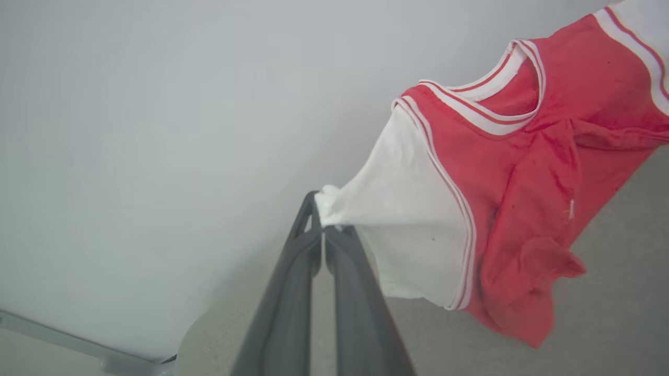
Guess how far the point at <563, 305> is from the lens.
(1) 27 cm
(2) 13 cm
(1)
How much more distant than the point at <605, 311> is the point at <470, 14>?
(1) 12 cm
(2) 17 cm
(2)
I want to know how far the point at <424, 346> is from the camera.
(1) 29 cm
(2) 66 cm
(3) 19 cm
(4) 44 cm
(1)
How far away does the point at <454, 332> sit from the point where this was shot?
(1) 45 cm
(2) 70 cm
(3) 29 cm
(3)
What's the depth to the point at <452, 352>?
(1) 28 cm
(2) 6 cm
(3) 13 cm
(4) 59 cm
(1)
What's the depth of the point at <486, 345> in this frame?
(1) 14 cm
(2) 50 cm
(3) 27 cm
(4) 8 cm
(3)
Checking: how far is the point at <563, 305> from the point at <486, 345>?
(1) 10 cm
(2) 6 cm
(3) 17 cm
(1)
